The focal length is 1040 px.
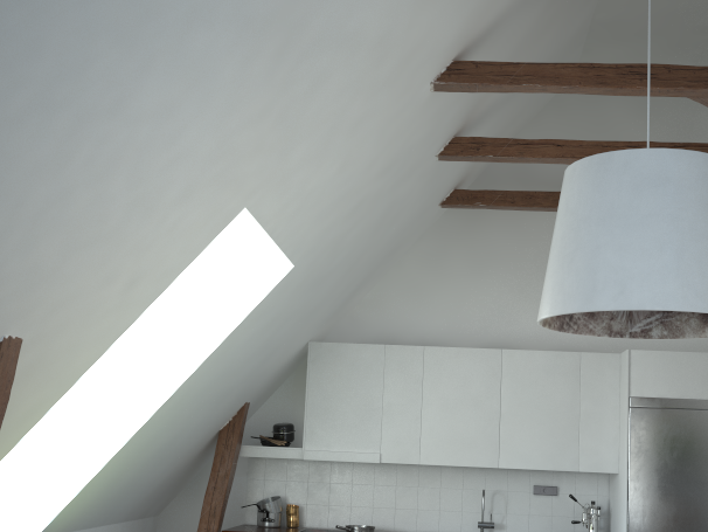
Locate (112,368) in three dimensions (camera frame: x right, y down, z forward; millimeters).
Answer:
(-1409, 603, 6108)

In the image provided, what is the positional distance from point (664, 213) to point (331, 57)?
1.70 metres

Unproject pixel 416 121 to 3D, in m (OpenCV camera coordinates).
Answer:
(0.36, -0.82, 5.92)

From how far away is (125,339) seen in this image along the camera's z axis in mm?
6134

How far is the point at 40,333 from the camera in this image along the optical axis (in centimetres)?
395

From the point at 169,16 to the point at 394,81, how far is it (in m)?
2.17

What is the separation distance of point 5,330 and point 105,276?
0.48 meters

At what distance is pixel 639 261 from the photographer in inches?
119

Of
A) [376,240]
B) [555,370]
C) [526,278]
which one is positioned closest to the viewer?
[376,240]

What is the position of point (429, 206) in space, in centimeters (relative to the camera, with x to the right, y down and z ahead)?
(58, -46, 795)

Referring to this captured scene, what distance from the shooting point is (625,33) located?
786 cm

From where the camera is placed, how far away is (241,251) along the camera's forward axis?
577cm

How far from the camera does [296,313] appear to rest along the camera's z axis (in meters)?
7.04

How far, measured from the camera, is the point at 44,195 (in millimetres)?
3227

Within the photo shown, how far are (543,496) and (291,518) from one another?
2.00 m

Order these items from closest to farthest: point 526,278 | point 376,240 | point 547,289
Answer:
point 547,289 < point 376,240 < point 526,278

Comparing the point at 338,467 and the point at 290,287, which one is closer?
the point at 290,287

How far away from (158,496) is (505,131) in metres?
3.88

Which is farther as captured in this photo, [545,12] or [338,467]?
[338,467]

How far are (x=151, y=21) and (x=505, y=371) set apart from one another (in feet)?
17.7

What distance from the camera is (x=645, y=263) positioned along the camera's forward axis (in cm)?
300

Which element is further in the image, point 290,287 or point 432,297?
point 432,297

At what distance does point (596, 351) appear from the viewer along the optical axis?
8282 millimetres
